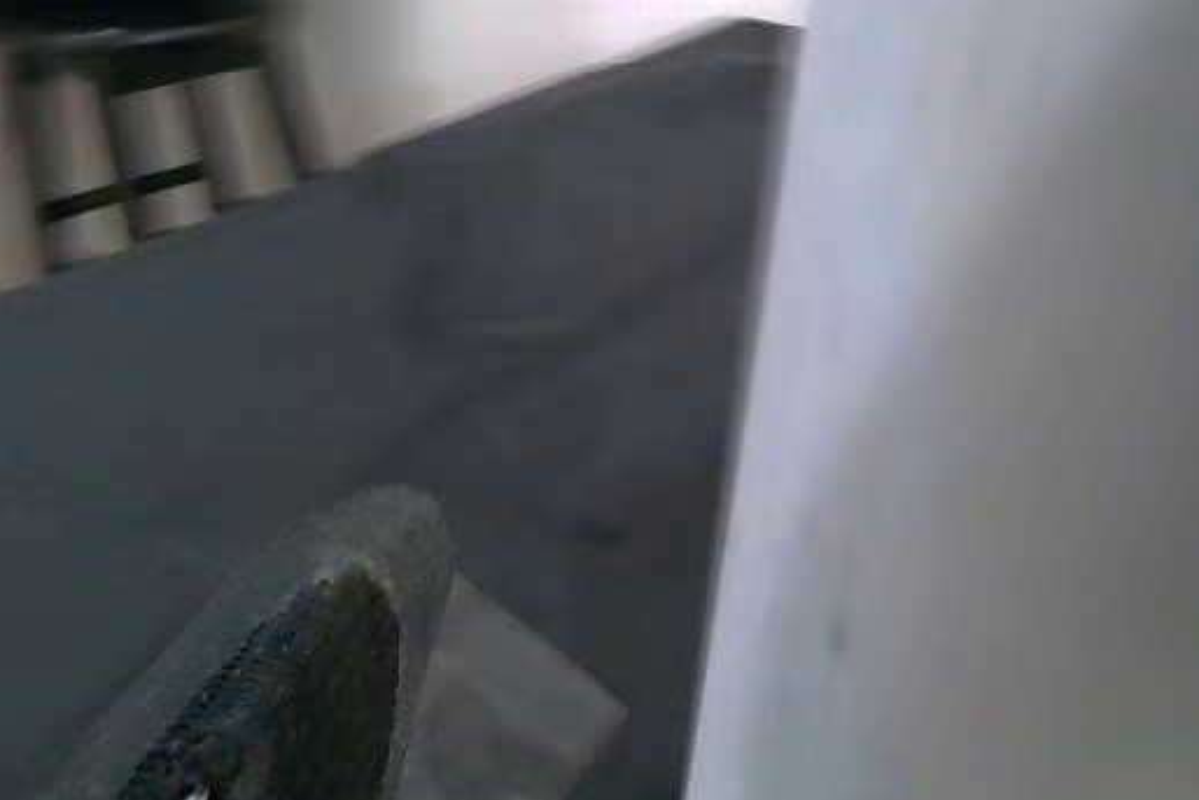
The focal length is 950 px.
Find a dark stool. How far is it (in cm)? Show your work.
Location: (127, 45)
Edges: (19, 129), (271, 51)
Span in pixels = √((271 - 19)² + (129 - 51)²) = 264 px
True span ≈ 23.3 cm
Depth = focal length · true span / span in pixels = 950 · 23.3 / 264 = 83.8 cm
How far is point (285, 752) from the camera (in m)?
0.068
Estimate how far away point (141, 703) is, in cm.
6.9
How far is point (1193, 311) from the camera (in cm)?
6.7
